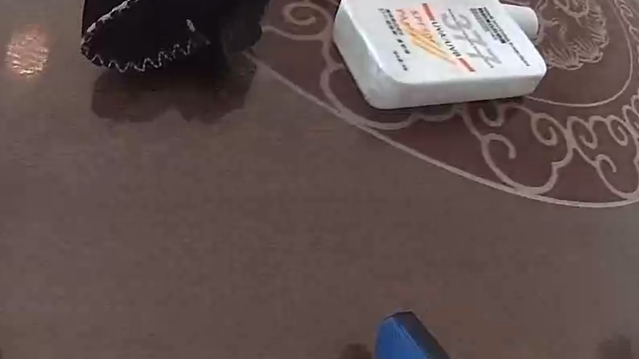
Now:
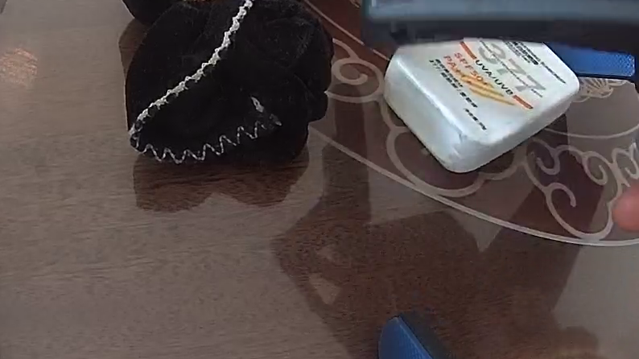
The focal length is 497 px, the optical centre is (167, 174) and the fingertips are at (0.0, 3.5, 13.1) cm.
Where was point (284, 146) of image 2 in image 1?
[217, 65]
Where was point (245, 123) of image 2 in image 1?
[180, 41]
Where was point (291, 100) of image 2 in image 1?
[220, 22]
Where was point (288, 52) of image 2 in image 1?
out of view
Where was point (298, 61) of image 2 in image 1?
out of view
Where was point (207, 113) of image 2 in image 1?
[148, 32]
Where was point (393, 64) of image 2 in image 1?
[340, 9]
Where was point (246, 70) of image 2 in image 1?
out of view
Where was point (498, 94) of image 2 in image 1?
[441, 52]
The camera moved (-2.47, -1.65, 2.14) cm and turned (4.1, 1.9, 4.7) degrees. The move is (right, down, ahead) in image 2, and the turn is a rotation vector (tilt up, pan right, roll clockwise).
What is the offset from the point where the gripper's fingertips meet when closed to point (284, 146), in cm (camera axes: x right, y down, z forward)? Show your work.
In image 1: (217, 65)
Lens distortion: small
With the camera's turn undone = (217, 65) rotated by (-4.1, -1.9, -4.7) degrees = (192, 99)
Parallax in x = 192 - 284 = -92 px
Pixels from centre = 192 - 167 = 25 px
Depth = (focal length × move right - pixels from centre × move ahead) / parallax = (497 × (-2.47) - 25 × 2.14) / (-92) = (-1227.59 - 53.5) / (-92) = -1281.09 / (-92) = 13.9 cm
Right of the camera = (x - centre x) × depth / focal length = (284 - 167) × 13.9 / 497 = 3.3 cm
Down from the camera = (y - centre y) × depth / focal length = (146 - 174) × 13.9 / 497 = -0.8 cm
Offset = (right, down, depth) - fingertips = (3.3, -0.8, 13.9) - (0.0, 3.5, 13.1) = (3.3, -4.3, 0.8) cm
Between the fingers? no
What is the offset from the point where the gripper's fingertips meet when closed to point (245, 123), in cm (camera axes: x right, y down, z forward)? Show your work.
In image 1: (180, 41)
Lens distortion: small
With the camera's turn undone = (180, 41) rotated by (-4.1, -1.9, -4.7) degrees = (154, 78)
Parallax in x = 154 - 245 = -91 px
Pixels from centre = 154 - 167 = -13 px
Depth = (focal length × move right - pixels from centre × move ahead) / parallax = (497 × (-2.47) - (-13) × 2.14) / (-91) = (-1227.59 - (-27.82)) / (-91) = -1199.77 / (-91) = 13.2 cm
Right of the camera = (x - centre x) × depth / focal length = (245 - 167) × 13.2 / 497 = 2.1 cm
Down from the camera = (y - centre y) × depth / focal length = (123 - 174) × 13.2 / 497 = -1.4 cm
Offset = (right, down, depth) - fingertips = (2.1, -1.4, 13.2) - (0.0, 3.5, 13.1) = (2.1, -4.9, 0.1) cm
Between the fingers? no
